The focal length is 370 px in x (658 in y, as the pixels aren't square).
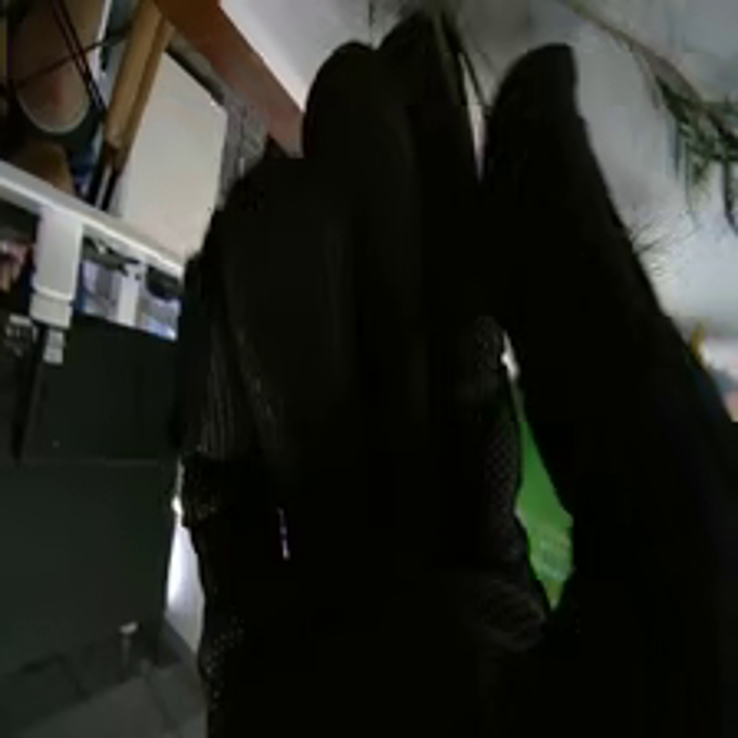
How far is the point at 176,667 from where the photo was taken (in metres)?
3.10

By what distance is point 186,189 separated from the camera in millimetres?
2013

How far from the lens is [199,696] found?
2937 millimetres

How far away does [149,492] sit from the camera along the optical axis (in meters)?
0.84

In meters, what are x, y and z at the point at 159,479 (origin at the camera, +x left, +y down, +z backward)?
(0.494, 0.148, -0.859)

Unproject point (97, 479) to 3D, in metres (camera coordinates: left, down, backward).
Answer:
(0.571, 0.132, -0.765)

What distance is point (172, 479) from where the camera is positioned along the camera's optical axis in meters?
0.89

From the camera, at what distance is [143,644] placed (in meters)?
3.17

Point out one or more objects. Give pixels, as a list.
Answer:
- feathery green sprig [703,130]

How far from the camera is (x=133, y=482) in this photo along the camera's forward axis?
816 millimetres

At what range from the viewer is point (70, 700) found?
2617mm
